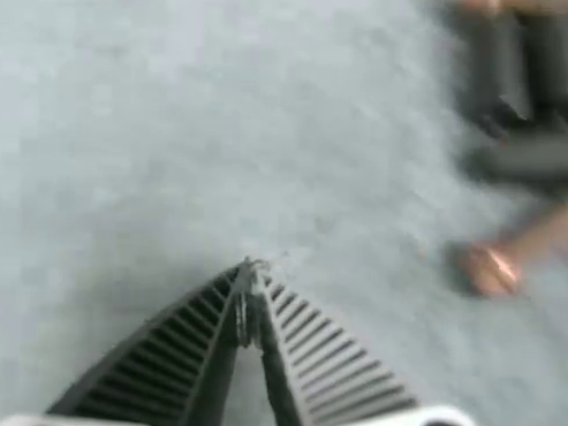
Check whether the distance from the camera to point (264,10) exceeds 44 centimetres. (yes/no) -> no
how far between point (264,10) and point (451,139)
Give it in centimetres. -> The distance is about 10.1 centimetres.
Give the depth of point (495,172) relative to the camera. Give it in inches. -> Approximately 6.3 inches.
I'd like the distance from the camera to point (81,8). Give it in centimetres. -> About 27.3 centimetres from the camera.
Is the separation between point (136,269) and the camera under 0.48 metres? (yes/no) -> yes
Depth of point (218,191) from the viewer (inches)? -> The camera is 8.3 inches from point (218,191).
